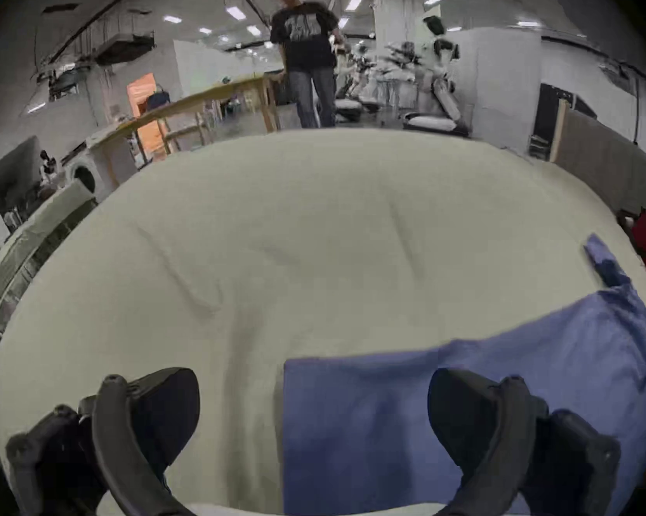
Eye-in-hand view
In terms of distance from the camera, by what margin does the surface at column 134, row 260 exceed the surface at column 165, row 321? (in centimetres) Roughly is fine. 7 cm
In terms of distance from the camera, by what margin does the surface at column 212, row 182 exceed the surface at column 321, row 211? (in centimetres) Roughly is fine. 12 cm
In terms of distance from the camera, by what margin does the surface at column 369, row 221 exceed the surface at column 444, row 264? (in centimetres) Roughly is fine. 6 cm
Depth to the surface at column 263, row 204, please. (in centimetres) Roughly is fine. 31 cm
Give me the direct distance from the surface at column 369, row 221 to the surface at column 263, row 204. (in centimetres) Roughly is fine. 15 cm
